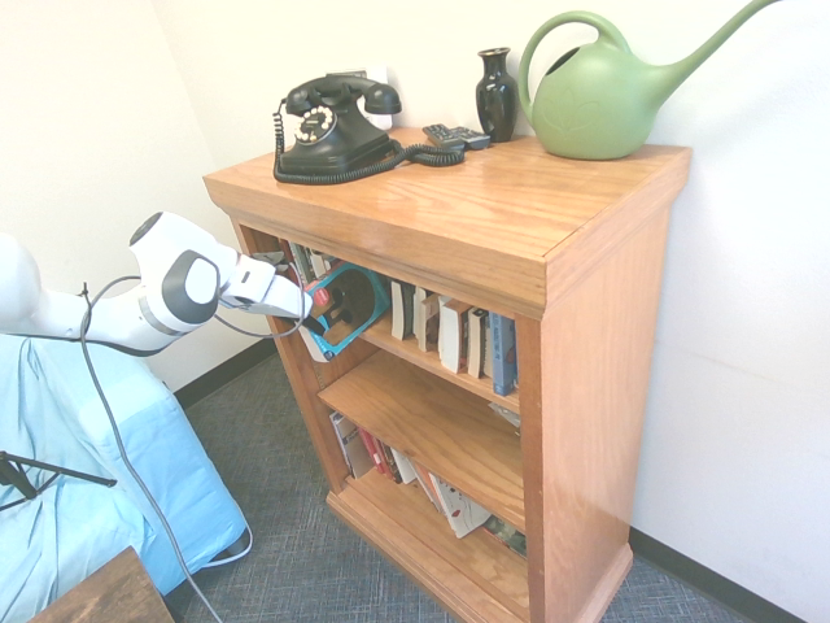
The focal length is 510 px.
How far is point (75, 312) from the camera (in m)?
0.67
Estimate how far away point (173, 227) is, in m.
0.72
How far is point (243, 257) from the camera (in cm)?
81.0
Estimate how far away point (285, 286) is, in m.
0.80
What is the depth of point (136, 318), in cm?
70.3
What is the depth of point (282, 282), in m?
0.80
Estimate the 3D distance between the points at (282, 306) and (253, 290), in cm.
5.0
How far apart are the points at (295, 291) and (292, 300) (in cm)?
1.5
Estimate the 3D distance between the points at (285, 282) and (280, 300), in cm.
3.0
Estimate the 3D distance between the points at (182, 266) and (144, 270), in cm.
5.4
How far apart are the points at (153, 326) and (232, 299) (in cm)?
12.7
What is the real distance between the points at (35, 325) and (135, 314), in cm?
12.0
